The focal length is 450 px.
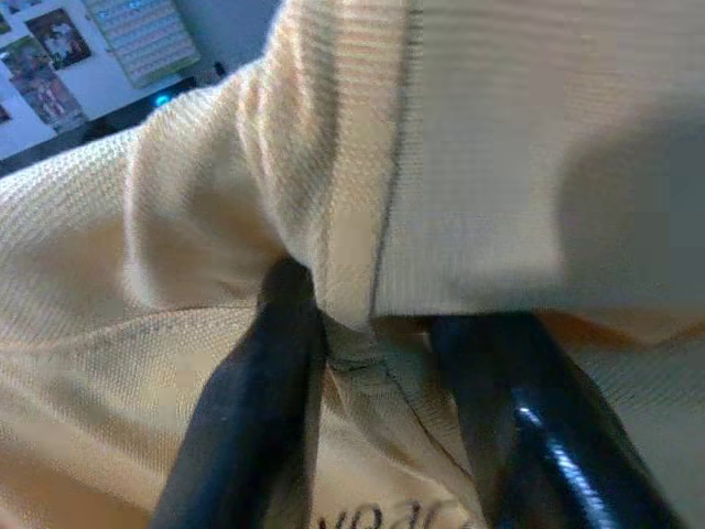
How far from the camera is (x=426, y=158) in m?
0.060

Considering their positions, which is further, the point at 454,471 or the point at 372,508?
the point at 372,508

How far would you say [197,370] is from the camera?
0.335 ft

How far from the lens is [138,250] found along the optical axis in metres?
0.080

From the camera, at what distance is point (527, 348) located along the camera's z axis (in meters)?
0.062

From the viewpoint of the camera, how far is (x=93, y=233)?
0.081 metres

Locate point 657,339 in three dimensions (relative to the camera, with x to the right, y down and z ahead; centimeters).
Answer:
(5.4, 1.4, 7.9)

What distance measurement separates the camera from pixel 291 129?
0.198 ft

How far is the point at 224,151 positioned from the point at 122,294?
0.047 m

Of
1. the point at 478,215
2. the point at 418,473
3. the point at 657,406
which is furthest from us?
the point at 418,473

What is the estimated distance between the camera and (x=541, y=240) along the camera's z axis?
0.065 m

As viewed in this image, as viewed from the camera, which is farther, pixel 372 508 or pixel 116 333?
pixel 372 508

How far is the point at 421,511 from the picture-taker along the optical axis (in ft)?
0.394

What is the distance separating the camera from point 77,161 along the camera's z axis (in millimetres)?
75

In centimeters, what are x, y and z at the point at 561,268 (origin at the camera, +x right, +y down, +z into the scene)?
(3.1, 0.1, 6.6)

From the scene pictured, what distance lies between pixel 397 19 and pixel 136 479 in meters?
0.130

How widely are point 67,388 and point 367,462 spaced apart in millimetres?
76

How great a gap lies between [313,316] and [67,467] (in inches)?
4.00

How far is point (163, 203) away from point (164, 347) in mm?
43

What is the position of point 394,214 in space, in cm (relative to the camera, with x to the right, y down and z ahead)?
(0.6, -0.7, 6.4)

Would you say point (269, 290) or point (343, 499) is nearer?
point (269, 290)

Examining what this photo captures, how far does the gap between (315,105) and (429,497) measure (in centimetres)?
10.6

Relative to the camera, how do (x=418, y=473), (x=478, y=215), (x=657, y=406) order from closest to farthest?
(x=478, y=215) → (x=657, y=406) → (x=418, y=473)
